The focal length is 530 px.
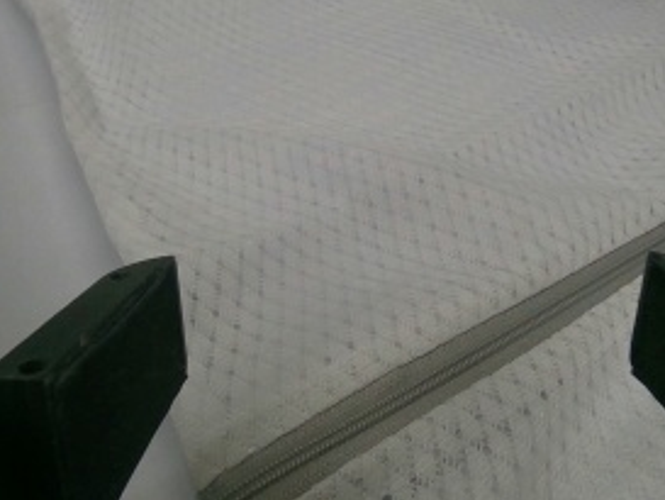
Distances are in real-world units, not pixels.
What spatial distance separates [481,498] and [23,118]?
0.688 feet

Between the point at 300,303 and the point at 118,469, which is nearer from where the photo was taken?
the point at 118,469

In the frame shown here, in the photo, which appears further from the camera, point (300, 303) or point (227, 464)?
point (300, 303)

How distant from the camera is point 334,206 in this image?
17.7 centimetres

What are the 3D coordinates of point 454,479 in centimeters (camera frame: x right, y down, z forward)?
(2.8, 5.3, 12.0)

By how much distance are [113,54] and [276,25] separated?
0.074 metres

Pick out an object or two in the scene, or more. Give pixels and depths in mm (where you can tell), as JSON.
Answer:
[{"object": "zipper", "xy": [520, 332], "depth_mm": 142}, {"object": "mesh", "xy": [386, 140]}]

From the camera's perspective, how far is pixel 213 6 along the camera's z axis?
0.261 meters

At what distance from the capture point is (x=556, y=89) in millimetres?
214

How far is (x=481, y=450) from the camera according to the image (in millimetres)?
124

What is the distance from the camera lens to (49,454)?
2.45 inches

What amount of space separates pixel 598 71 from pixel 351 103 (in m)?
0.108

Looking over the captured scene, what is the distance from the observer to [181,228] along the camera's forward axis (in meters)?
0.172

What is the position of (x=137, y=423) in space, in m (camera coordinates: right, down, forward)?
(-0.029, 0.026, 0.080)

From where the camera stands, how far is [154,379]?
8.5cm

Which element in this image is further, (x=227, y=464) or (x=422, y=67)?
(x=422, y=67)

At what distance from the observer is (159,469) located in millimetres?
126

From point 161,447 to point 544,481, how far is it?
0.298 ft
